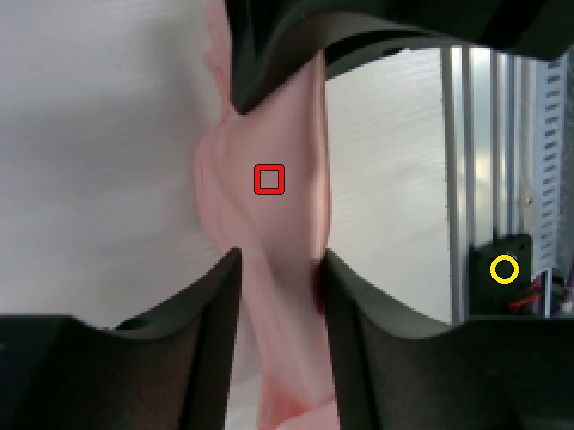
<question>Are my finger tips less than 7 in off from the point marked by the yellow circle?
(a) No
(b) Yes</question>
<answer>(a) No</answer>
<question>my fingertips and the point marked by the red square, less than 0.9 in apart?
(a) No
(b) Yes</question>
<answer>(a) No</answer>
